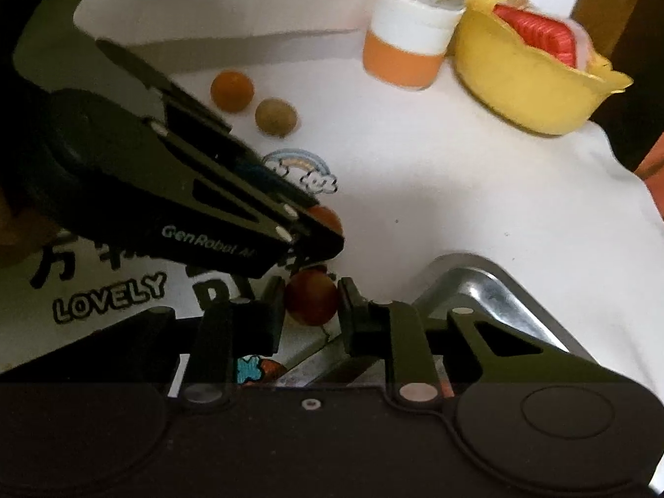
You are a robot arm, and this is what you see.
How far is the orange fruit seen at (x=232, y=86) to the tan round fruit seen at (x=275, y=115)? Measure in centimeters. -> Approx. 4.5 centimeters.
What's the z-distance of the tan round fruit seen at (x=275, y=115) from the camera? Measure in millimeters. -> Approx. 248 millimeters.
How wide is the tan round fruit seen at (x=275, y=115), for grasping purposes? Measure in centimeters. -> Approx. 3.0 centimeters.
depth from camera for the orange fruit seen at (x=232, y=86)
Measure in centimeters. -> Approx. 26.0 centimeters.
